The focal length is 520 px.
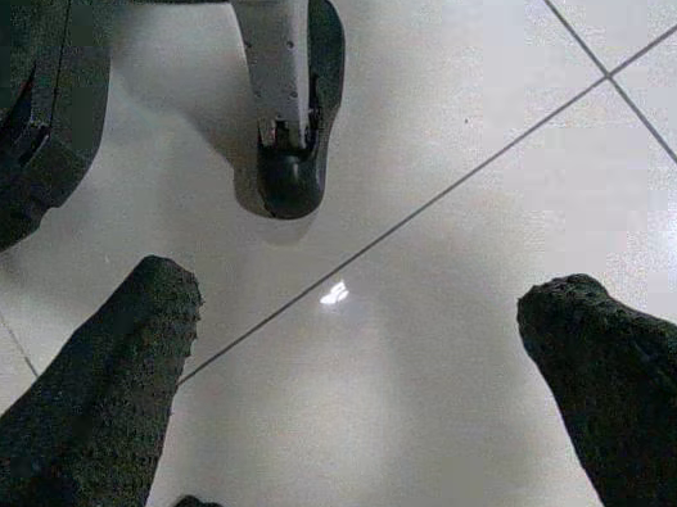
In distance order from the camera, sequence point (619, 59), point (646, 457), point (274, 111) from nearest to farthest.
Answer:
point (646, 457)
point (274, 111)
point (619, 59)

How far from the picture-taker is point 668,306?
1.581 ft

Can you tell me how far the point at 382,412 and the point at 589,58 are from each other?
396mm

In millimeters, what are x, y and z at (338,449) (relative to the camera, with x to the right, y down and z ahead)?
(0, 198, 512)

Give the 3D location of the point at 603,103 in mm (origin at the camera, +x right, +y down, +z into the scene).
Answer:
(251, -142, 503)

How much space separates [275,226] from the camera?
527 millimetres

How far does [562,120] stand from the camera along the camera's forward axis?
1.657 ft

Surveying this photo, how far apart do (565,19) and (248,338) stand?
44.1 centimetres

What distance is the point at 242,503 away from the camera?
51.7 cm

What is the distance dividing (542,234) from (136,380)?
0.484 m

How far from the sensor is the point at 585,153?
501mm

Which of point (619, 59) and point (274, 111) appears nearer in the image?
point (274, 111)

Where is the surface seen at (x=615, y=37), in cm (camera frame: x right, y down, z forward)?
(26.3, -20.4, 50.5)

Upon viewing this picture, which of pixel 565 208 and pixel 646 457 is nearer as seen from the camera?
pixel 646 457

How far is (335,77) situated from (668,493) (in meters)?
0.469

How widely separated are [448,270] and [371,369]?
123 mm

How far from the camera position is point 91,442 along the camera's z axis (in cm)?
5.9

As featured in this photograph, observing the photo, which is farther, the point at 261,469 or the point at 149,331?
the point at 261,469

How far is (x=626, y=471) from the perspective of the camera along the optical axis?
0.247 ft

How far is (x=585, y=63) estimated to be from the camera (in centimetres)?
50.6

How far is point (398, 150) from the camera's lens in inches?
20.20

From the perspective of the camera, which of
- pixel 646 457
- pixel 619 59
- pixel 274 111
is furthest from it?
pixel 619 59

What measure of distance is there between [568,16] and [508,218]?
203mm
